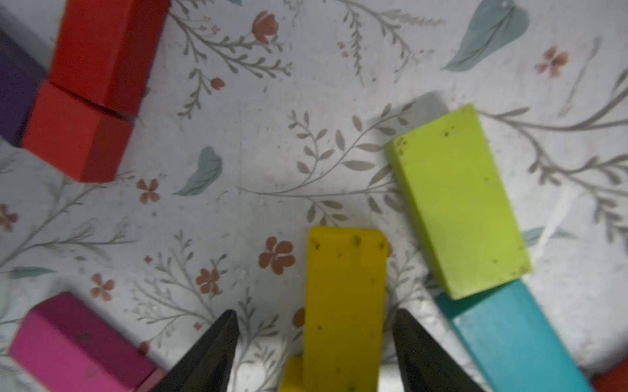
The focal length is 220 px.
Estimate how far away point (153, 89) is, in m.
0.101
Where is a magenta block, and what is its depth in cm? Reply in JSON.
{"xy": [66, 346], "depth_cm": 10.0}
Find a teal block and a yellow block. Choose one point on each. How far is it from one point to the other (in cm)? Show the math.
Teal block: at (509, 338), depth ≈ 8.0 cm
Yellow block: at (347, 253), depth ≈ 8.1 cm
Gap in the image plane ≈ 6.6 cm
Depth gap = 8.1 - 8.0 = 0.1 cm
Distance = √(gap in the image plane² + depth gap²) = √(6.6² + 0.1²) = 6.6 cm
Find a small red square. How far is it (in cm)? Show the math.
Location: (77, 136)
Edge pixels: (59, 169), (91, 104)
Span in the image = √((91 - 59)² + (169 - 104)²) = 72 px
True span ≈ 2.9 cm
Distance = focal length · true span / span in the image = 220 · 2.9 / 72 = 8.9 cm
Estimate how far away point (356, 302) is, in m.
0.081
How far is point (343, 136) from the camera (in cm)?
9.4
